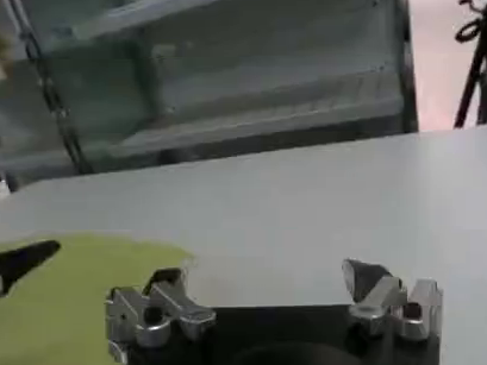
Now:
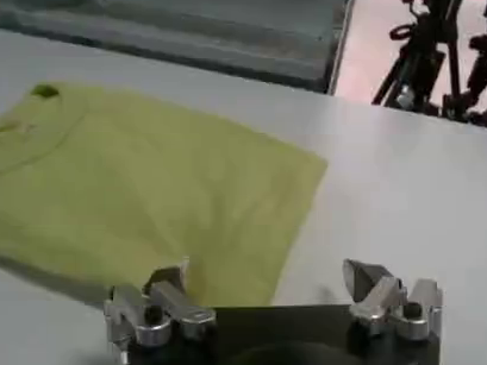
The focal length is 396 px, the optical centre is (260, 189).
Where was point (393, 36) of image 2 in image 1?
[461, 38]
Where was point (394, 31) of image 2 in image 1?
[460, 33]
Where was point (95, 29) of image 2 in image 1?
[177, 137]
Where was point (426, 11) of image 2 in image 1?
out of view
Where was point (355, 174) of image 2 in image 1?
out of view
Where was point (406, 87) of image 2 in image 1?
out of view
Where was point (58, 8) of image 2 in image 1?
[140, 130]
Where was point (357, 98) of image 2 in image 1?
[441, 111]
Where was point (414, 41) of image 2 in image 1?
out of view
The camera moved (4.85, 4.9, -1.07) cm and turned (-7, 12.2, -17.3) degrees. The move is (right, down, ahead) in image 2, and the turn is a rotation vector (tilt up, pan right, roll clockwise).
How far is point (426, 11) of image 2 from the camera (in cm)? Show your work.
Same point in image 1: out of view, so can't triangulate
Estimated depth ~ 103.9 cm
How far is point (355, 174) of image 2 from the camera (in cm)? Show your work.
Same point in image 1: out of view, so can't triangulate
Estimated depth ~ 37.8 cm
